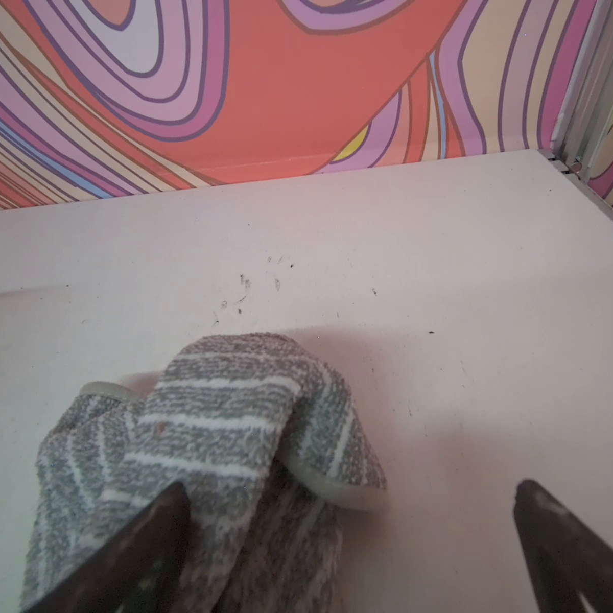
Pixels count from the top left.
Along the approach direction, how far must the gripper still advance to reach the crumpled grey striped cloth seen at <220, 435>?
1.5 centimeters ahead.
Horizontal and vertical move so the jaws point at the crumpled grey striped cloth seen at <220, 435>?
It needs 4.0 centimeters left and 0.8 centimeters up.
